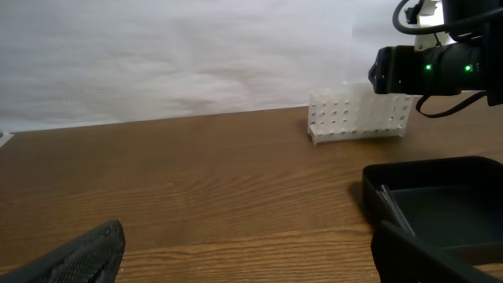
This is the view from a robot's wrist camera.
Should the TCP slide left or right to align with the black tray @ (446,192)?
right
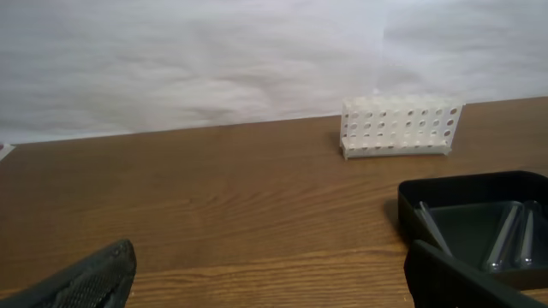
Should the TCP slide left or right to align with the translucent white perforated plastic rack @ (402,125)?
right
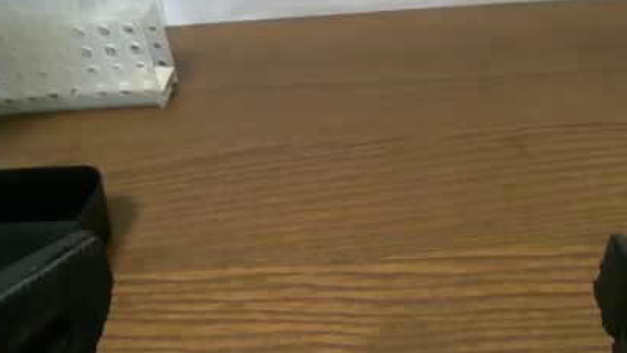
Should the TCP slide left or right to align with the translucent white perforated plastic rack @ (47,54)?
left
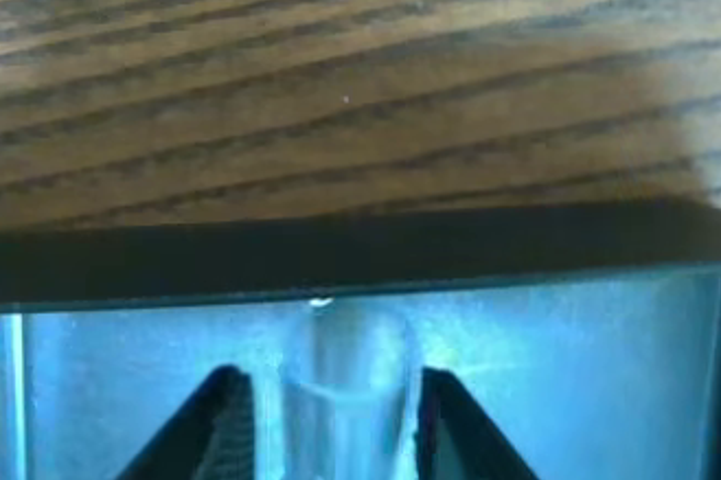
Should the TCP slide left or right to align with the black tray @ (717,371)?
right
